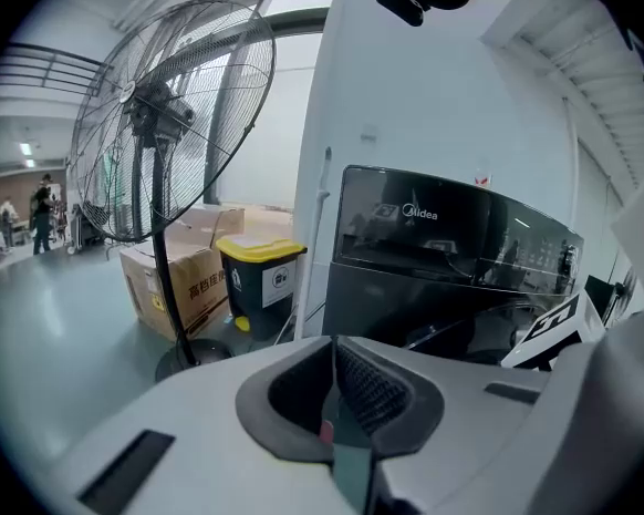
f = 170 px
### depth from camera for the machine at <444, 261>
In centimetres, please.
Approximately 19.4 centimetres.

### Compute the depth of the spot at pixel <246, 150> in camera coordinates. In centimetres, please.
The camera is 126.7 centimetres from the spot at pixel <246, 150>.

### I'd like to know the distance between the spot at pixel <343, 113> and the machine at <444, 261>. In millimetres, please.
It's about 1042 millimetres.

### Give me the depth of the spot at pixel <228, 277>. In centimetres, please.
About 92.3 centimetres.

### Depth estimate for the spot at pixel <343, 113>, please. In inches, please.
About 31.2 inches from the camera.

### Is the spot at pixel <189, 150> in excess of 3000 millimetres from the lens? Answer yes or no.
No.

